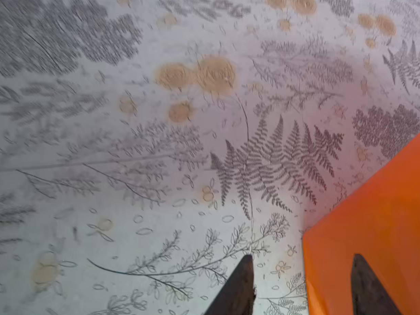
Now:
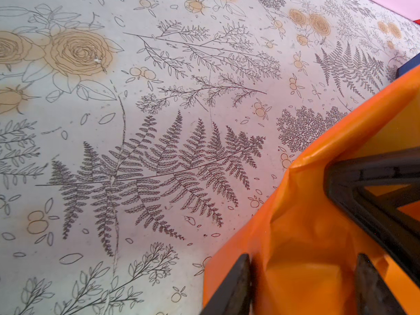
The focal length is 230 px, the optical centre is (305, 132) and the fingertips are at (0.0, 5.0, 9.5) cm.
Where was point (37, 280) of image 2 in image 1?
[212, 230]
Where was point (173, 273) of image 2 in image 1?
[287, 235]
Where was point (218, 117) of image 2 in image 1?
[307, 118]
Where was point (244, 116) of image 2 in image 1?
[327, 116]
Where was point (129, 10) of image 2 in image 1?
[241, 36]
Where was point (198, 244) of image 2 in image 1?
[301, 216]
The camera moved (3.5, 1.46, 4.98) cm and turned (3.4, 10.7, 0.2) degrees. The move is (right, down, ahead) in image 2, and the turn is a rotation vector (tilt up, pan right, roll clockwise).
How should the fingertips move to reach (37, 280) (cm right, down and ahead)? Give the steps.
Match in image 1: (212, 230)
Lens distortion: small
Corrected for the turn = (212, 230) rotated by (-3.4, -10.7, -0.2) degrees = (154, 258)
Disparity in x = 154 - 37 = 117 px
Pixels from centre = 154 - 305 = -151 px
Depth = (focal length · move right - pixels from centre · move ahead) / disparity = (230 · 3.5 - (-151) · 4.98) / 117 = (805 - (-751.98)) / 117 = 1556.98 / 117 = 13.3 cm
Right of the camera ≈ -15.6 cm
Down from the camera ≈ 8.0 cm
From the fingertips = (right, down, depth) - fingertips = (-15.6, 8.0, 13.3) - (0.0, 5.0, 9.5) = (-15.6, 3.0, 3.8) cm
Would closing now pinch that exact spot? no
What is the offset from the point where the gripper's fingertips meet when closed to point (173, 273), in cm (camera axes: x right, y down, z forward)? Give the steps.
Match in image 1: (287, 235)
Lens distortion: small
Corrected for the turn = (287, 235) rotated by (-3.4, -10.7, -0.2) degrees = (242, 256)
Disparity in x = 242 - 173 = 69 px
Pixels from centre = 242 - 305 = -63 px
Depth = (focal length · move right - pixels from centre · move ahead) / disparity = (230 · 3.5 - (-63) · 4.98) / 69 = (805 - (-313.74)) / 69 = 1118.74 / 69 = 16.2 cm
Right of the camera ≈ -9.3 cm
Down from the camera ≈ 9.3 cm
From the fingertips = (right, down, depth) - fingertips = (-9.3, 9.3, 16.2) - (0.0, 5.0, 9.5) = (-9.3, 4.3, 6.7) cm
Would closing now pinch that exact spot? no
